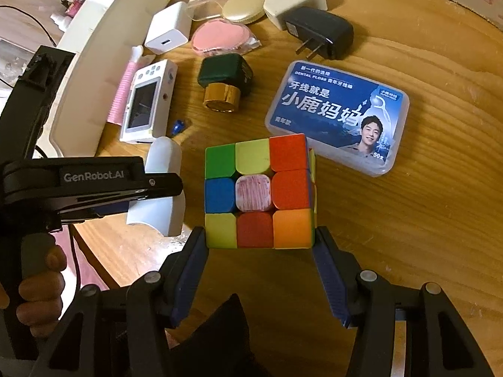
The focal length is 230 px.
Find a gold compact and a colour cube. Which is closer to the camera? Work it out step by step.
Gold compact: pixel (244, 8), depth ≈ 19.9 cm
Colour cube: pixel (258, 185), depth ≈ 10.9 cm
Compare the depths: 10.9 < 19.9
Answer: colour cube
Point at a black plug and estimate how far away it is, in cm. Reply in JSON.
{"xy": [327, 33], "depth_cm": 15.5}
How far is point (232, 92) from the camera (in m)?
0.17
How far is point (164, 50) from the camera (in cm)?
24.4
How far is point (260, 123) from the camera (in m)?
0.19
